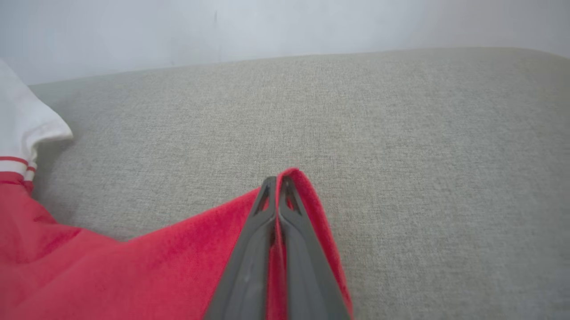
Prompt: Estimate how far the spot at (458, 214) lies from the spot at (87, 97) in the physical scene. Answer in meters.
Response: About 0.379 m.

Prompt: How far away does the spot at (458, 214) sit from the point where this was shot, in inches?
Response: About 4.7 in.

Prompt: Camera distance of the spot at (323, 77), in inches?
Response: About 8.5 in.

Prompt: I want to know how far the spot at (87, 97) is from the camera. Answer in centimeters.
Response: About 25.4 cm.

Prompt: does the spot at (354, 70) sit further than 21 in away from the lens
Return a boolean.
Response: False

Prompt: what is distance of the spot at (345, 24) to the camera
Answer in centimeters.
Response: About 35.5 cm.

